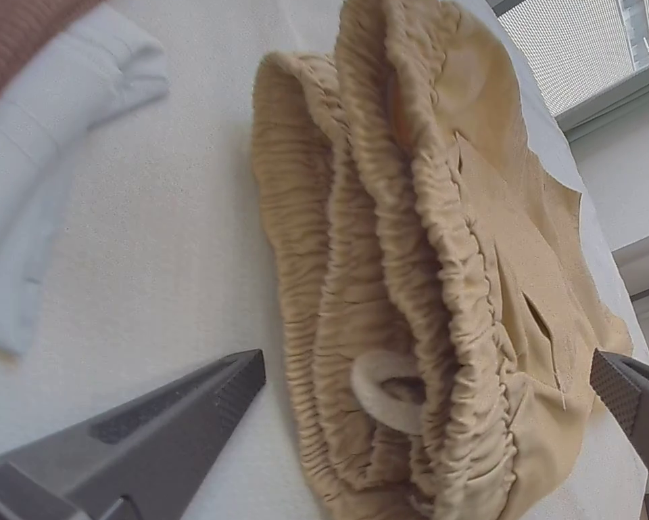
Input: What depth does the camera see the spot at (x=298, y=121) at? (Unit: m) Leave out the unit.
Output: 0.101
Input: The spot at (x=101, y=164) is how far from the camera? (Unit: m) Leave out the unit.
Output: 0.080
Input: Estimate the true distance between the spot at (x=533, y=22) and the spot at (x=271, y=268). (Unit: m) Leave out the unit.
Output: 1.651
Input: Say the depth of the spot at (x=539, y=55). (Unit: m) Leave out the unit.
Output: 1.240
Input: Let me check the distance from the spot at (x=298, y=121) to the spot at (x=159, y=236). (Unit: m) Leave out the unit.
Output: 0.050
